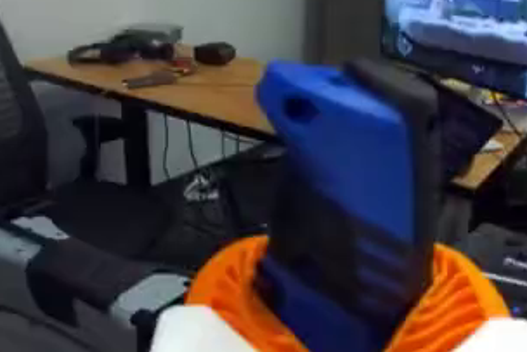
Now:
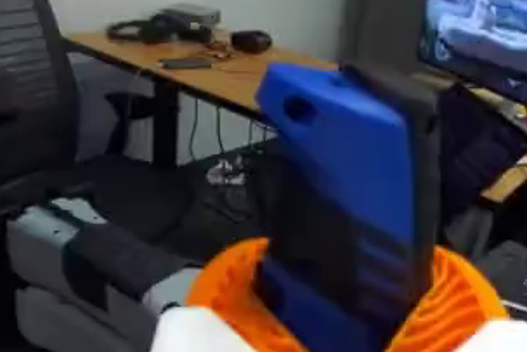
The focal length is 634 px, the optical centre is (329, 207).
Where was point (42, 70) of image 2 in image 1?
[5, 100]
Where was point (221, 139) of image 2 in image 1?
[194, 155]
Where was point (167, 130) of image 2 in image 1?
[139, 150]
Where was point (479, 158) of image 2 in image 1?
[452, 147]
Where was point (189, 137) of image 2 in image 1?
[162, 156]
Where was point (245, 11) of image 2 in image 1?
[206, 24]
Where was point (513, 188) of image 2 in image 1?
[487, 173]
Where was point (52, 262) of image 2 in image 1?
[17, 285]
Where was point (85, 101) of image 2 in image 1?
[52, 128]
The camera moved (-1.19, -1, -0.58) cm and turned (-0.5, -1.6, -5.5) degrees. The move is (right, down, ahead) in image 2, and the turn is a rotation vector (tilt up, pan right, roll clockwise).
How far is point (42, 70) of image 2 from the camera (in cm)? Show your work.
In image 1: (5, 100)
Lens distortion: small
Corrected for the turn = (5, 100) rotated by (0.5, 1.6, 5.5) degrees = (38, 66)
Parallax in x = 38 - 42 = -4 px, too small to triangulate
Depth by eye ~ 177.8 cm
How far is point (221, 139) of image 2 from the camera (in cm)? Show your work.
In image 1: (194, 155)
Lens distortion: small
Corrected for the turn = (194, 155) rotated by (0.5, 1.6, 5.5) degrees = (218, 138)
Parallax in x = 218 - 221 = -3 px, too small to triangulate
Depth by eye ~ 292.8 cm
